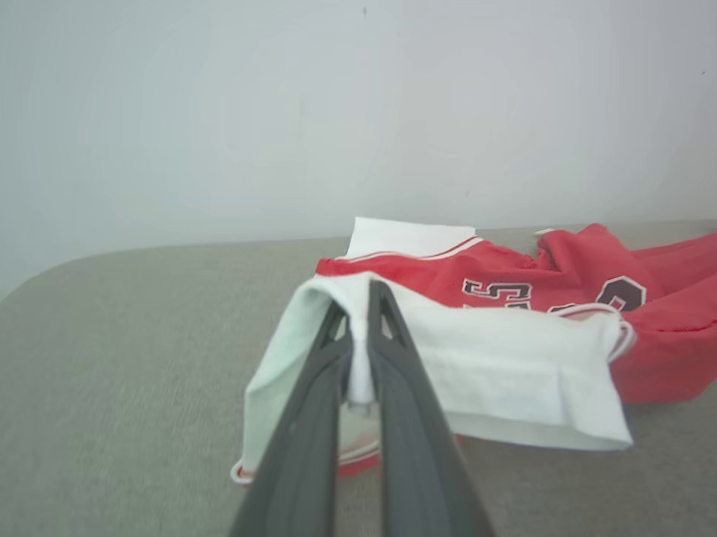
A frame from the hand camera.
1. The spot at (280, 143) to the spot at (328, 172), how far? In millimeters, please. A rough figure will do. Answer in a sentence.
The direct distance between the spot at (280, 143) and the spot at (328, 172) works out to 81 mm.
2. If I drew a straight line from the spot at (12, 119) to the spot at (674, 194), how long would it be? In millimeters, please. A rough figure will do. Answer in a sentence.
The 3D distance between the spot at (12, 119) and the spot at (674, 194) comes to 1087 mm.
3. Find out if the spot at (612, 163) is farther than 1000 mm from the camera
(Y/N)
N
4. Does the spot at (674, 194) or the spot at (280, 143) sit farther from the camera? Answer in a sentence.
Of the pair the spot at (674, 194) and the spot at (280, 143), the one farther out is the spot at (674, 194).
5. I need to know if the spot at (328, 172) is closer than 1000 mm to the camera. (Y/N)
Y
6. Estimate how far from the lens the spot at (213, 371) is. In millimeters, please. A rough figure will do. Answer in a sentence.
From where the picture was taken, the spot at (213, 371) is about 252 mm away.
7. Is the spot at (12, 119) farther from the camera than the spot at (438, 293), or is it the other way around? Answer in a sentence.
Ranking the spot at (12, 119) and the spot at (438, 293) by depth, the farther comes out as the spot at (12, 119).
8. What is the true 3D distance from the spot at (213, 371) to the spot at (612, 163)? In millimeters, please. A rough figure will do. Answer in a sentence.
The estimated distance from the spot at (612, 163) to the spot at (213, 371) is 714 mm.
